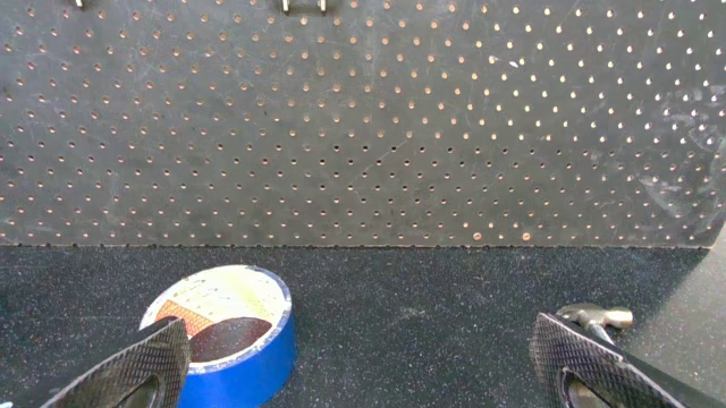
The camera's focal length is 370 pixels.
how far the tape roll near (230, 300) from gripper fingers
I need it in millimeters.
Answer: 212 mm, roughly.
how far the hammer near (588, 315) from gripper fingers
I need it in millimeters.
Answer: 261 mm, roughly.
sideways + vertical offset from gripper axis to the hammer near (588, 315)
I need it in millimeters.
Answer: It's 173 mm to the right and 135 mm down.
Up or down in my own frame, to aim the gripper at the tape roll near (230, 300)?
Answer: The gripper should go down.
